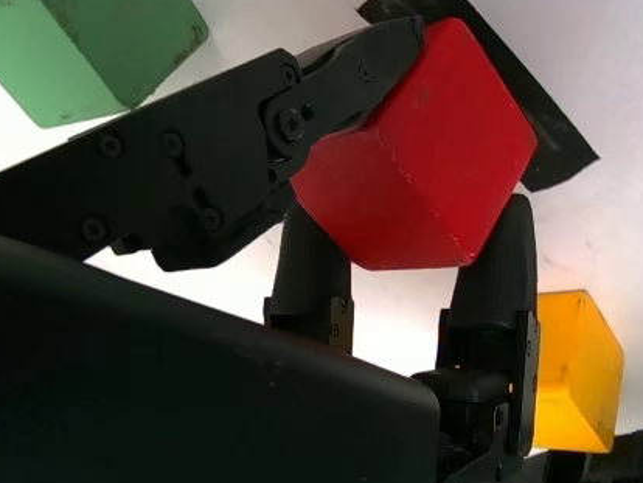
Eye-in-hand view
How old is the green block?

I can't tell the green block's age from a photo.

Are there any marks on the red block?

Yes, it has light scuffs and wear marks, mostly along its edges.

Check which of the spot at (255,292) and the green block at (76,8) is farther from the camera. Answer in a sentence.

From the camera's viewpoint, the farther of the spot at (255,292) and the green block at (76,8) is the spot at (255,292).

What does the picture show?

A black robotic gripper is at a red block above a pale surface, with a green block at the top left, a yellow-orange block at the right and a black strip behind the red block.

Camera distance of the spot at (25,143)? Answer in a sentence.

The spot at (25,143) lies at roughly 33.3 cm from the camera.

